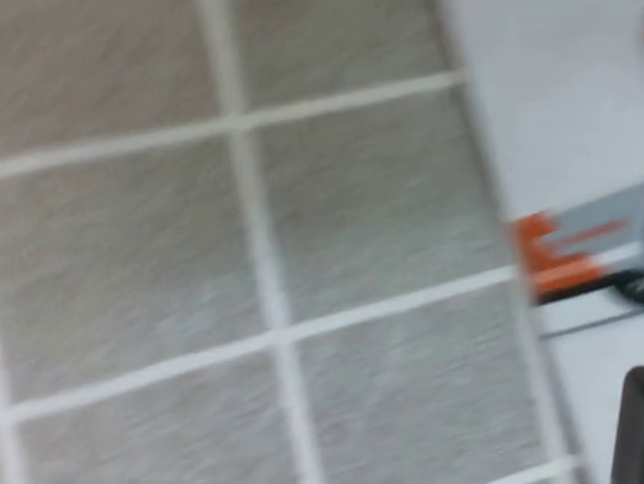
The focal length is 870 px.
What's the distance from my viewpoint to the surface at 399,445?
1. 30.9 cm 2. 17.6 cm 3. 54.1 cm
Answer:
2. 17.6 cm
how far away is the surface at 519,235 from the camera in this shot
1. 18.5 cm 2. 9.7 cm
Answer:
1. 18.5 cm
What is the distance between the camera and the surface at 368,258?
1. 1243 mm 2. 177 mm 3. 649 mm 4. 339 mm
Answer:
2. 177 mm
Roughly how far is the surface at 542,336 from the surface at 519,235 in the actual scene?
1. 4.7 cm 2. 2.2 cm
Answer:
2. 2.2 cm
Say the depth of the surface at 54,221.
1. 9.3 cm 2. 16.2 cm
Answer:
2. 16.2 cm
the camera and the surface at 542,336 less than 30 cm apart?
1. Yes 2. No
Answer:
1. Yes
